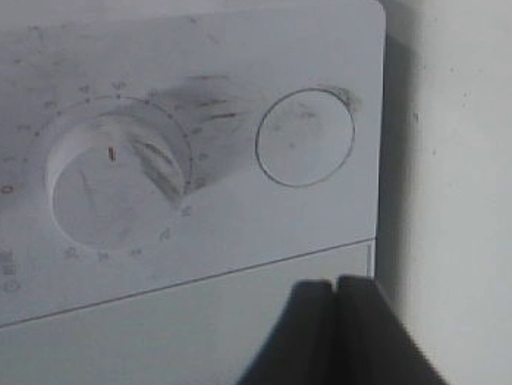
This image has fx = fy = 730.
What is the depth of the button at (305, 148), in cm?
25.8
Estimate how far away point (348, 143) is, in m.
0.251
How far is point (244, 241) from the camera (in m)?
0.249
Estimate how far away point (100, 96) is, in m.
0.210
